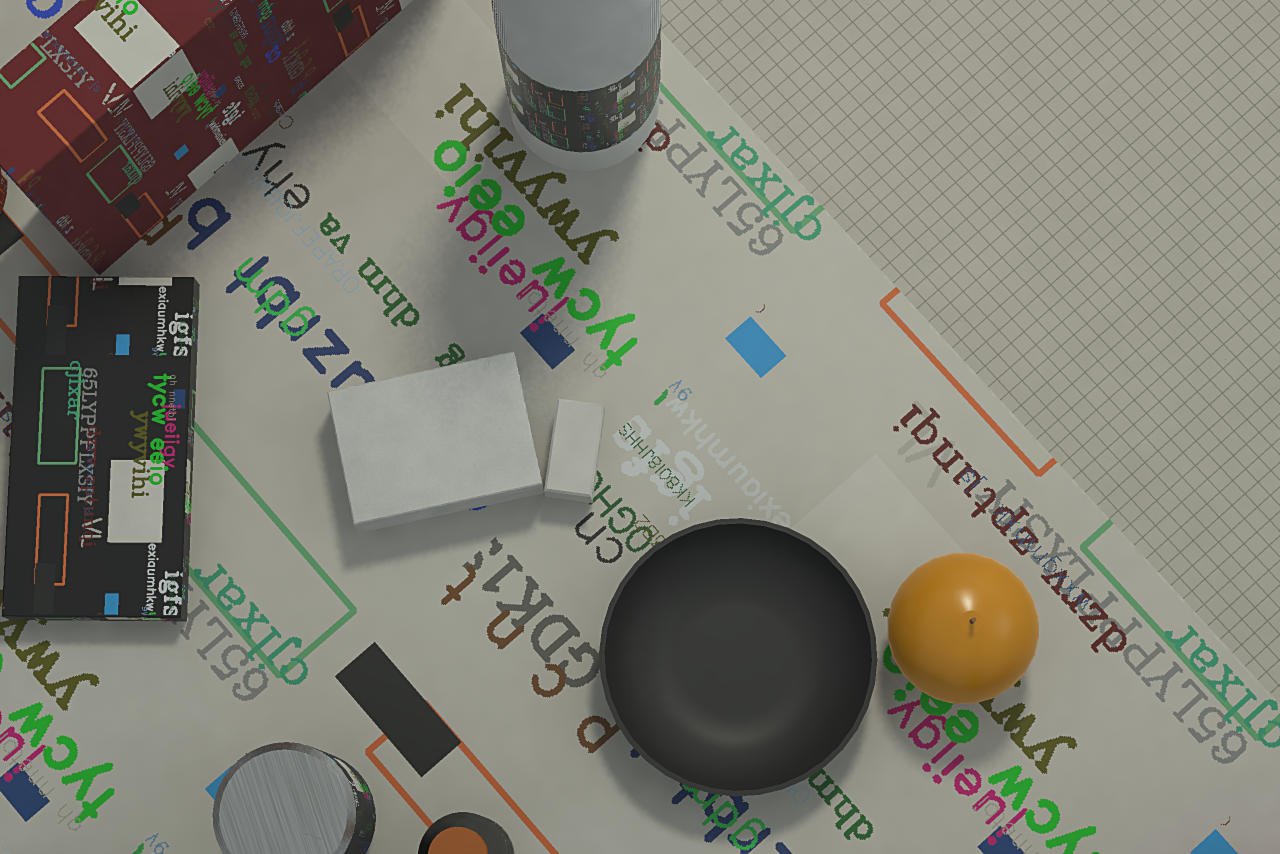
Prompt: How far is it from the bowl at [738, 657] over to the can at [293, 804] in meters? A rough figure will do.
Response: 0.3

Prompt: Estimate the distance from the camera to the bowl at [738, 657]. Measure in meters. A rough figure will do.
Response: 1.5

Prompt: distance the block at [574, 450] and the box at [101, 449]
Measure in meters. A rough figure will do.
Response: 0.3

